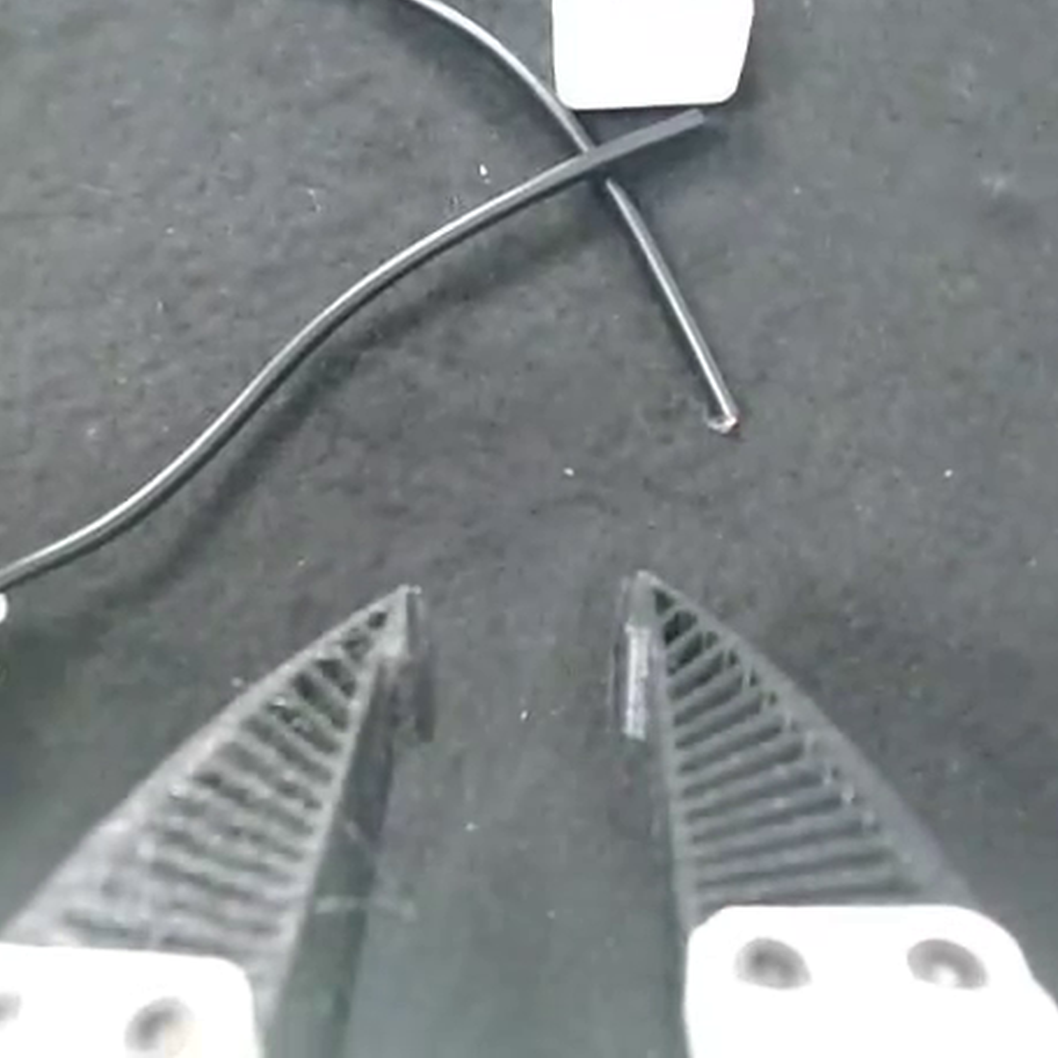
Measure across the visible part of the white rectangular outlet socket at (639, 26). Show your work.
Actual span ≈ 3.0 cm
Opposite edges: (553, 26), (750, 26)
Span in pixels = 750 - 553 = 197 px
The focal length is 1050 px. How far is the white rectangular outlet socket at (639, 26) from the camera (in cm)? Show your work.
Distance from the camera = focal length · actual span / span in pixels = 1050 · 3.0 / 197 = 16.0 cm
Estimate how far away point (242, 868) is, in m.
0.087
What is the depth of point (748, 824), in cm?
9.4
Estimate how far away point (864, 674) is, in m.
0.159
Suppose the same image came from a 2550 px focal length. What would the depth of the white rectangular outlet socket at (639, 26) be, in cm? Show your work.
Distance from the camera = focal length · actual span / span in pixels = 2550 · 3.0 / 197 = 38.8 cm
